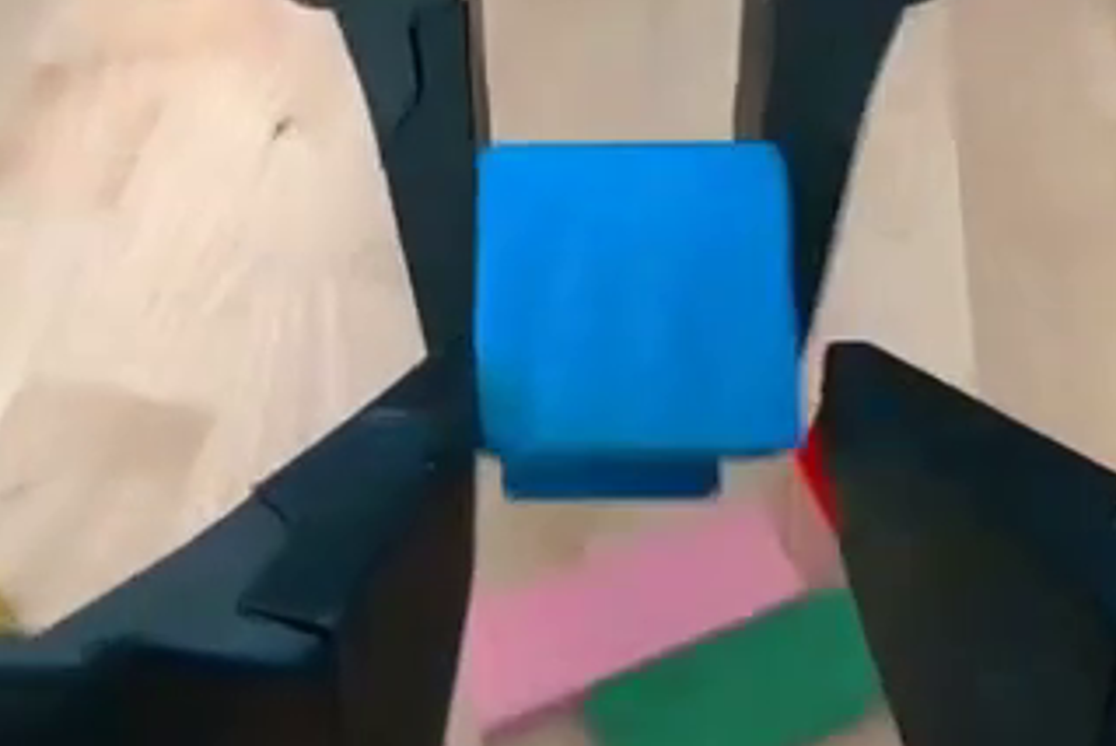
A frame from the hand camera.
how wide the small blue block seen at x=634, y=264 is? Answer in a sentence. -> The width of the small blue block seen at x=634, y=264 is 2.9 centimetres.
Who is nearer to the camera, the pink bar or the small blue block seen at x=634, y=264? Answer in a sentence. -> Depth-wise, of the pink bar and the small blue block seen at x=634, y=264, the nearer is the small blue block.
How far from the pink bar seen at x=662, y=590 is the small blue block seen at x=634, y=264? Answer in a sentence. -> Measured point to point, the small blue block seen at x=634, y=264 and the pink bar seen at x=662, y=590 are 15.5 centimetres apart.
